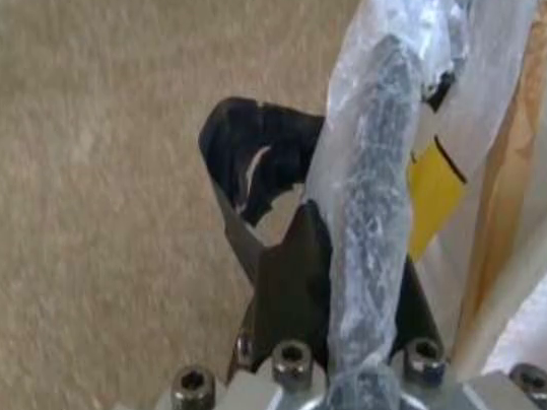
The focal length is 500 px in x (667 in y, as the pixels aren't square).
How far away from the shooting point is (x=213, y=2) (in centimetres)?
50.1

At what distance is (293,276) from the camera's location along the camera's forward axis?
0.389 ft

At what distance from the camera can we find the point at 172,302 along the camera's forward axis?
15.90 inches

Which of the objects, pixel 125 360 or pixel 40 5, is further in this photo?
pixel 40 5

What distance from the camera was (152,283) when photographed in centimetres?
40.6

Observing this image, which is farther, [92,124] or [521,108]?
[92,124]

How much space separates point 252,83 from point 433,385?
40.3 cm

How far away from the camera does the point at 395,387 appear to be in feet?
0.314

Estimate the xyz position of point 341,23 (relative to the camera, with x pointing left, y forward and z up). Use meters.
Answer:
(-0.071, 0.522, 0.140)

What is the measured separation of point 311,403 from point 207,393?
20 mm

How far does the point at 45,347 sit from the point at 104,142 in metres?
0.139

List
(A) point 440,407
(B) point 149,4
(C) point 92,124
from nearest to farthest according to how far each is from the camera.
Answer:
1. (A) point 440,407
2. (C) point 92,124
3. (B) point 149,4

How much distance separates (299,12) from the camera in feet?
1.694

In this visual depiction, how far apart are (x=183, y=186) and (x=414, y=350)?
13.99 inches

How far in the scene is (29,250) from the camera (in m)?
0.396

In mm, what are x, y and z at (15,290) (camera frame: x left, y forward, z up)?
(201, 385, -50)

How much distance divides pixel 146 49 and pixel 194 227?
5.55 inches

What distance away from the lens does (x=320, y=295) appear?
113mm

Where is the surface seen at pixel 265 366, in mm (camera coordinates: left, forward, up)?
(2, 99, -24)

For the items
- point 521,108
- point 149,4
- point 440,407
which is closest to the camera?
point 440,407

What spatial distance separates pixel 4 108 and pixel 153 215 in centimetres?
14.6

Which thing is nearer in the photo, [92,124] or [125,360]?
[125,360]

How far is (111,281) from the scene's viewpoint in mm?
400
